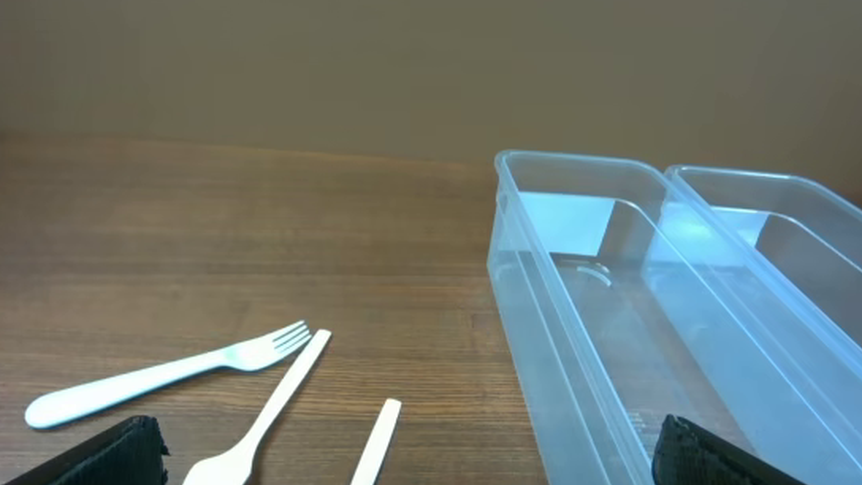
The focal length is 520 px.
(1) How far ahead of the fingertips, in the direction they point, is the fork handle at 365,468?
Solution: It's 12.5 cm.
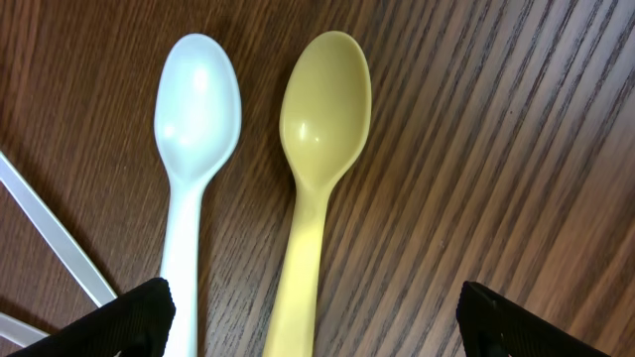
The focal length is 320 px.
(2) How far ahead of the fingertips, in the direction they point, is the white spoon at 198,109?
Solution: It's 4.7 cm.
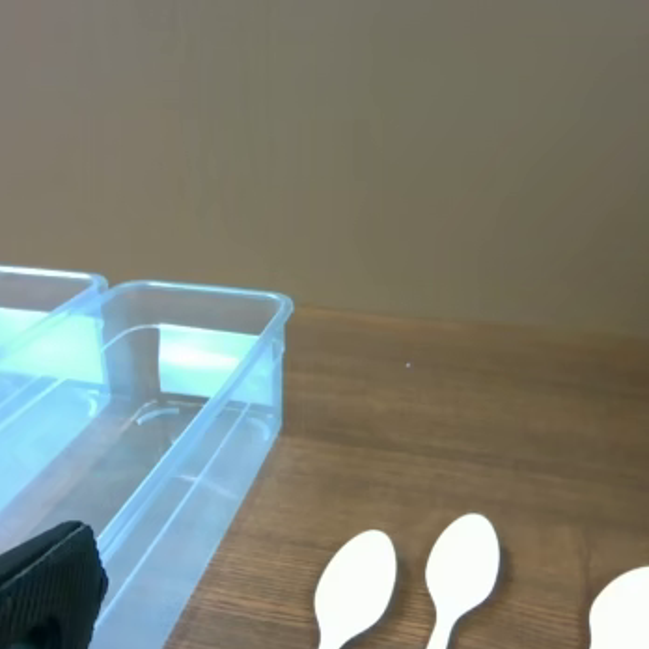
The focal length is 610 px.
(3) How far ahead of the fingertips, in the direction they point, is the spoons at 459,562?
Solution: It's 18.0 cm.
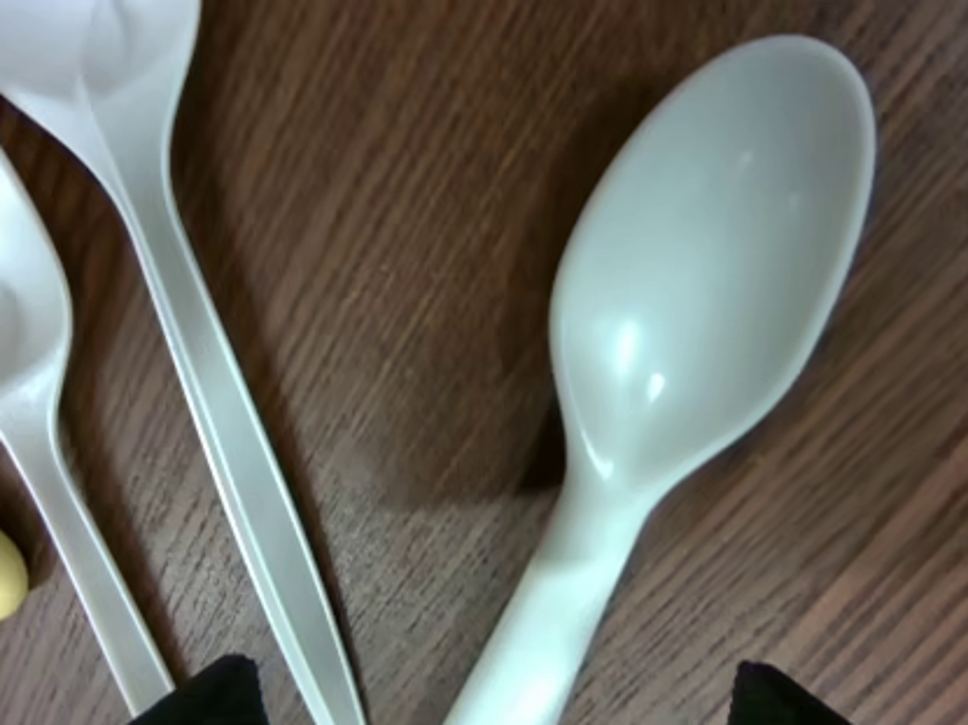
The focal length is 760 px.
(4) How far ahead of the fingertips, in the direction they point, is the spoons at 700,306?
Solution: It's 1.8 cm.
